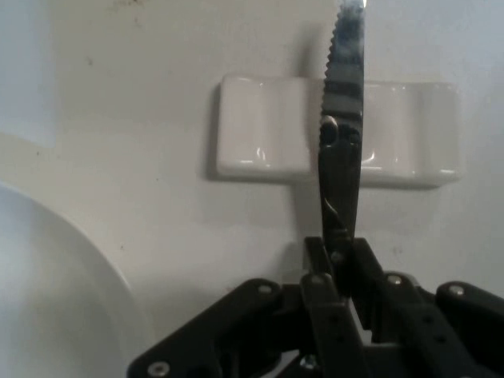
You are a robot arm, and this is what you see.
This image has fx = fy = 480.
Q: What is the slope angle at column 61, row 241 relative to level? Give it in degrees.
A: about 40°
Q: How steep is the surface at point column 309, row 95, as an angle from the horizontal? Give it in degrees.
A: about 6°
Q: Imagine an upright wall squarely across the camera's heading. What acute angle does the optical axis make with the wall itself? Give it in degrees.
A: about 4°
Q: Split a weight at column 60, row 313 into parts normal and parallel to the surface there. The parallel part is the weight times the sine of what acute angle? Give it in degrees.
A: about 11°
